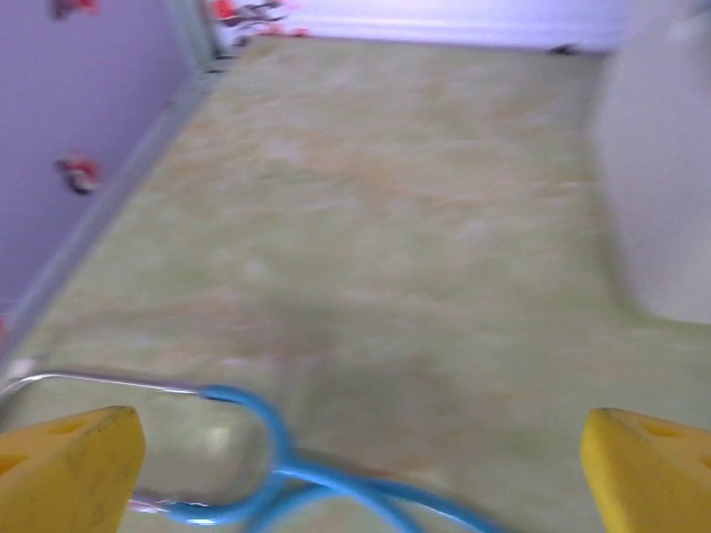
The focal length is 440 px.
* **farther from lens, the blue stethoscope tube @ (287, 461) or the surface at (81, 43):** the surface at (81, 43)
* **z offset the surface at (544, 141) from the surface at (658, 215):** 13 centimeters
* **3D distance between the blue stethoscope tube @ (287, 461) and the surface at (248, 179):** 23 centimeters
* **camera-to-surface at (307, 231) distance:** 33 centimeters
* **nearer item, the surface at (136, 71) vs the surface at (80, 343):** the surface at (80, 343)
